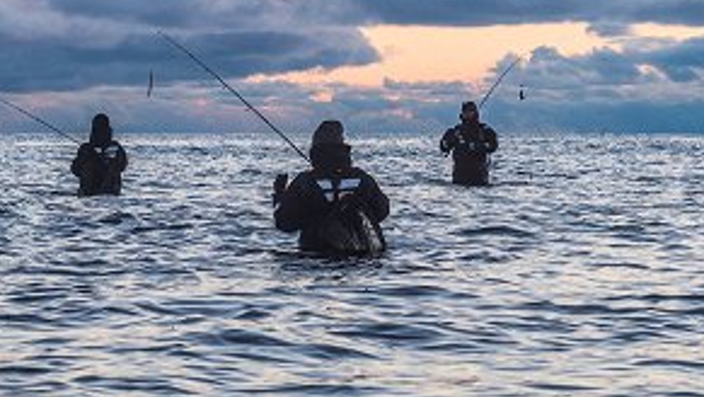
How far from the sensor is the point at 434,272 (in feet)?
79.3

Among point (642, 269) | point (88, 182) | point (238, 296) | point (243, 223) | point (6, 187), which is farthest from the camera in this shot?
point (6, 187)

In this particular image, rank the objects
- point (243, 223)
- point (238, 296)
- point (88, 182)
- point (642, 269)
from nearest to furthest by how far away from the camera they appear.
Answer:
point (238, 296) → point (642, 269) → point (243, 223) → point (88, 182)

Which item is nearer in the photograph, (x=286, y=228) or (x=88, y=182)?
(x=286, y=228)

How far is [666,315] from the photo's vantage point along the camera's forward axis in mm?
18978

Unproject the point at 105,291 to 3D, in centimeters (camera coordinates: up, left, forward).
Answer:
(-128, 337, 2163)

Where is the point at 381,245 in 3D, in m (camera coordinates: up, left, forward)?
(-0.77, -0.47, 26.20)

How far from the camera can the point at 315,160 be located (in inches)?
928

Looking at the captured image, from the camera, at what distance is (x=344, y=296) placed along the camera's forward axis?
68.0 feet

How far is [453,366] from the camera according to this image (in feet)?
49.1

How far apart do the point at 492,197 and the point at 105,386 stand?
117 ft

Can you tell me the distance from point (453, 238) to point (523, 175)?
147 feet

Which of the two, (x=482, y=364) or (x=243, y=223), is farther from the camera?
(x=243, y=223)

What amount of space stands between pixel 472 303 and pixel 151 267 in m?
6.99

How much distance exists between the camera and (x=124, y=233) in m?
33.4

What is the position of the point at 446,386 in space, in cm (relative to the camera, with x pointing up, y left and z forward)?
(-162, -81, 1390)

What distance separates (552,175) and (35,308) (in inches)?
2327

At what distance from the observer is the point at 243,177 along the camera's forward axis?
7689cm

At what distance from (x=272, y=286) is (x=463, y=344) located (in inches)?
242

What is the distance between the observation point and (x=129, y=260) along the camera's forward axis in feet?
87.6

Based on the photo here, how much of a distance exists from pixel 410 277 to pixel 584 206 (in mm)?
22493

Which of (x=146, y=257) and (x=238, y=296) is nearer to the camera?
(x=238, y=296)
